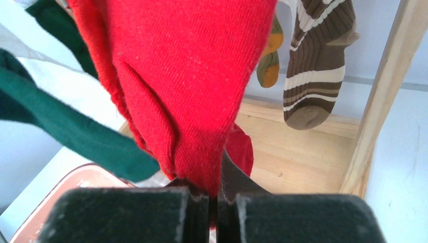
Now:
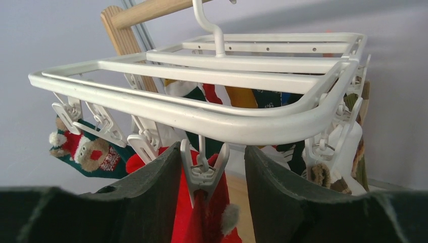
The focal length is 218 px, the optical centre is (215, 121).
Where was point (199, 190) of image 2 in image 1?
moved
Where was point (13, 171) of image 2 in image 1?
out of view
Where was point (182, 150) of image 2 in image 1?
moved
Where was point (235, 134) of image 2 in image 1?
moved
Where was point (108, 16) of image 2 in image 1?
out of view
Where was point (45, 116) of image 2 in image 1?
out of view
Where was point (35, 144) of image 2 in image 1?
out of view
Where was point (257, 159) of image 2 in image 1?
on the gripper
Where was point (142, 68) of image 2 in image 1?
out of view
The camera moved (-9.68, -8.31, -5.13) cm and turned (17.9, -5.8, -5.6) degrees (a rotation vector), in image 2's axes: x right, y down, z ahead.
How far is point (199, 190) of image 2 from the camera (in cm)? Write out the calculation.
Match in image 1: it moved, so can't triangulate
Depth by eye ≈ 14.0 cm
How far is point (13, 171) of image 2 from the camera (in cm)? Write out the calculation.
Match in image 1: out of view, so can't triangulate
Depth by eye ≈ 59.5 cm
